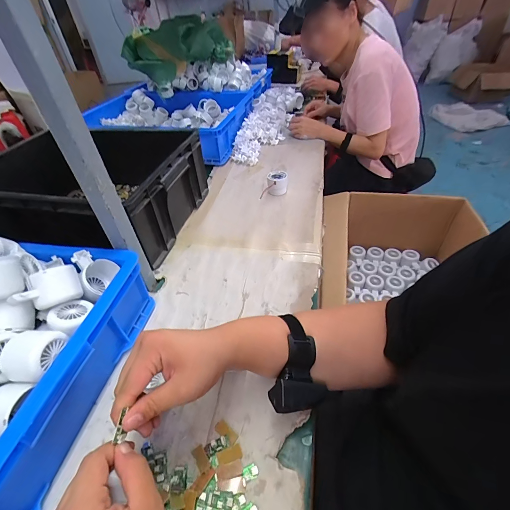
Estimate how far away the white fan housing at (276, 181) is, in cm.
79.4
